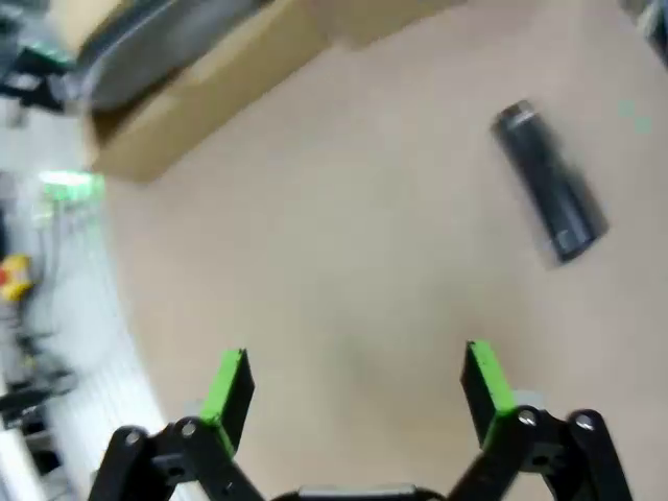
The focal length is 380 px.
For this image, determine the depth of point column 375, row 152. Say it as you would aloud.
thirty centimetres
Which is farther out, point column 173, row 108 or the stapler at pixel column 547, row 183?
point column 173, row 108
From where the camera stands, is point column 38, row 254 or point column 592, row 19 closer?
point column 592, row 19
If I'm looking through this camera, how far away is point column 318, row 147? Say it as you would aloud.
thirty-two centimetres
What's the straight distance from the stapler at pixel column 547, row 183 over to point column 173, row 108? Say it as you would aloud.
thirty centimetres
Quick one: depth of point column 216, row 346? Say it as you would aloud.
thirty-four centimetres
What is the depth value of point column 581, row 199? Say it as you would aloud.
twenty-one centimetres
